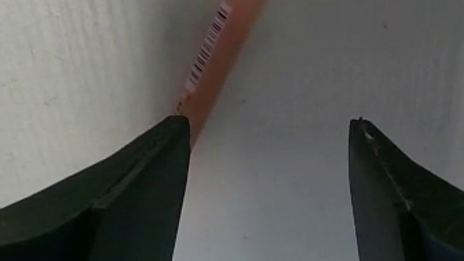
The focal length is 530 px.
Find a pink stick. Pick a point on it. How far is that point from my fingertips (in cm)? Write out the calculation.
Where the fingertips would meet: at (266, 132), depth ≈ 14.9 cm
Pink stick: at (228, 19), depth ≈ 15.5 cm
Forward = object depth − fingertip depth = 15.5 − 14.9 = 0.6 cm
Right of the fingertips ≈ -1.1 cm
Down from the fingertips ≈ -3.2 cm
Distance = √(forward² + right² + down²) = √(0.6² + (-1.1)² + (-3.2)²) = 3.4 cm
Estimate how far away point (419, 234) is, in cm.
7.2
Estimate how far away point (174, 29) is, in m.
0.157
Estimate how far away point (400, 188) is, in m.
0.093
